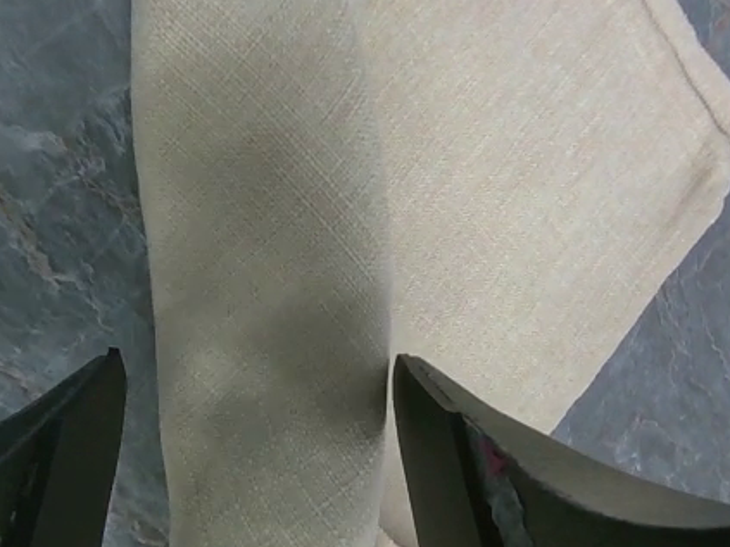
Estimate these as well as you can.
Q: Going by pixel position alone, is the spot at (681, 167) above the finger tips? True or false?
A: True.
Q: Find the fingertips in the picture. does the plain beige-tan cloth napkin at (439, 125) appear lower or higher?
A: The plain beige-tan cloth napkin at (439, 125) is higher in the picture.
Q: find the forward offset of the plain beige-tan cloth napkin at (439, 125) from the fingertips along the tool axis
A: It's 7.5 cm.
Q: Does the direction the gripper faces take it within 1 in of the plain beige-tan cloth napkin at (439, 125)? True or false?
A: False.
